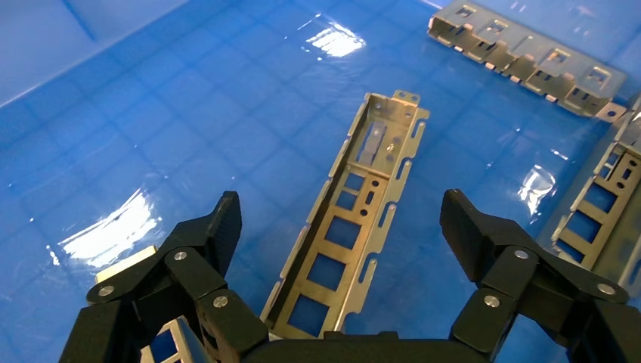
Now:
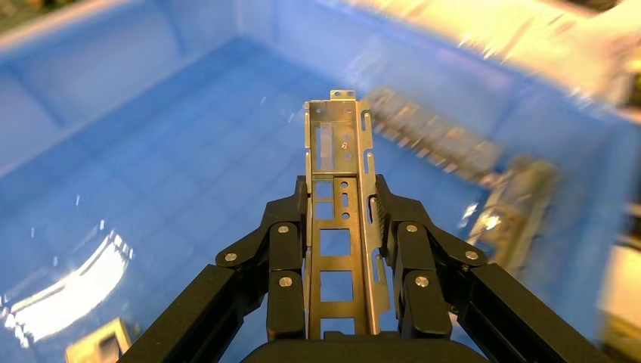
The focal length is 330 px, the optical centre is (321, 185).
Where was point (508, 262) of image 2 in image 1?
[633, 213]
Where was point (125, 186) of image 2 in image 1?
[162, 107]
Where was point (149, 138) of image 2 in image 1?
[188, 57]
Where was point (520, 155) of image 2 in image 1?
out of view
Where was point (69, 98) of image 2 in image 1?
[101, 7]
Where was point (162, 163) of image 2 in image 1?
[202, 84]
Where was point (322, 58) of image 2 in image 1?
out of view
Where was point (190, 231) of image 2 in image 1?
[232, 157]
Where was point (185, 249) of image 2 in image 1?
[226, 177]
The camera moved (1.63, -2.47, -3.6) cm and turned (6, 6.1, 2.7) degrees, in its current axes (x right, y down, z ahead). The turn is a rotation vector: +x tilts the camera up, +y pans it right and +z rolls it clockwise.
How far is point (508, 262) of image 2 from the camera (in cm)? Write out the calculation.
Match in image 1: (633, 213)
Lens distortion: small
With the camera's turn undone = (633, 213) rotated by (-6, -6.1, -2.7) degrees = (577, 231)
Disparity in x = 577 - 508 = 69 px
Pixels from centre = 577 - 321 = 256 px
Depth = (focal length · move right - pixels from centre · move ahead) / disparity = (330 · 1.63 - 256 · (-3.6)) / 69 = (537.9 - (-921.6)) / 69 = 1459.5 / 69 = 21.2 cm
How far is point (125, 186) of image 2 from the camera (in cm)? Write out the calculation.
Match in image 1: (162, 107)
Lens distortion: small
With the camera's turn undone = (162, 107) rotated by (-6, -6.1, -2.7) degrees = (117, 148)
Disparity in y = 148 - 186 = -38 px
Pixels from centre = 148 - 185 = -37 px
Depth = (focal length · move down - pixels from centre · move ahead) / disparity = (330 · (-2.47) - (-37) · (-3.6)) / (-38) = (-815.1 - 133.2) / (-38) = -948.3 / (-38) = 25.0 cm
